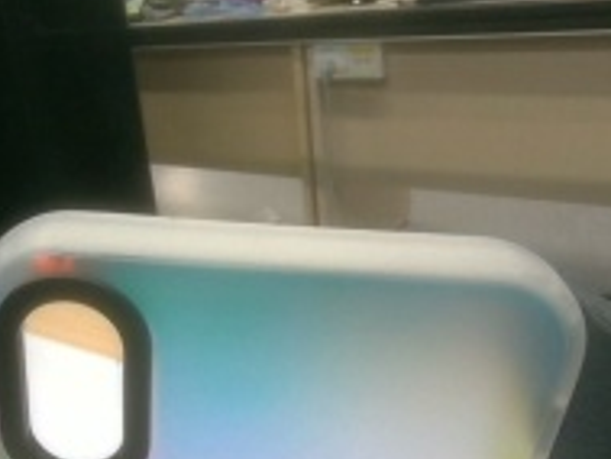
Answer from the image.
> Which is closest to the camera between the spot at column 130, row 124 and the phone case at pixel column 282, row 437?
Going with the phone case at pixel column 282, row 437.
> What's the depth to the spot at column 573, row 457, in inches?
That's 3.9 in.
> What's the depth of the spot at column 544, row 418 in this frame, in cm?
That's 8.4 cm.
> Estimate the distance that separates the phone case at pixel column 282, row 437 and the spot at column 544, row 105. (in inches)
They're about 63.2 in apart.
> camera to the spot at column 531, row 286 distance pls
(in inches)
Depth: 3.1 in.
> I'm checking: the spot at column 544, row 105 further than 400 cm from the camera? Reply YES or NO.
NO
